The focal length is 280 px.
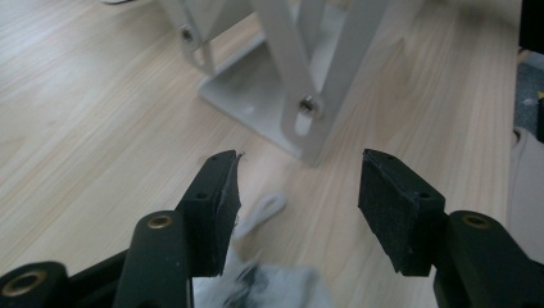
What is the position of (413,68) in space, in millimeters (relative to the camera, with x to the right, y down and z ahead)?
(101, -61, 197)

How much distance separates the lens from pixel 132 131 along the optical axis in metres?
0.152

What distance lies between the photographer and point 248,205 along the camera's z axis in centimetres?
13.6

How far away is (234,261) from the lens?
12.2 centimetres

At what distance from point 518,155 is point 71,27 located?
31.9 cm

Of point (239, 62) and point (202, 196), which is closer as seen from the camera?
point (202, 196)

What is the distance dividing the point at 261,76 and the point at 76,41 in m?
0.125

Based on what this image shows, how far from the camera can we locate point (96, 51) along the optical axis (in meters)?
0.180

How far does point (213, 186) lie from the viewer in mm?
75

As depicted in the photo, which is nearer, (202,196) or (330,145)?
(202,196)

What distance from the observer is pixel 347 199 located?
142 millimetres

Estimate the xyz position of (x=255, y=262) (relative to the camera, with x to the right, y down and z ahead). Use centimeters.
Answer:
(-0.7, 4.8, 12.3)

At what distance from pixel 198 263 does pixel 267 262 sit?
0.057 meters

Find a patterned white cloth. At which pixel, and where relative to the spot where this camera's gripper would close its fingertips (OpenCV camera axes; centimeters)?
[270, 289], offset (-1.0, 5.0, 0.4)

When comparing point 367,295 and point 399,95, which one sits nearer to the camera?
point 367,295

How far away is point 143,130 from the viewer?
15.3cm

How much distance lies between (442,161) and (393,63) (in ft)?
0.262

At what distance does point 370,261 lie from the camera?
0.127m
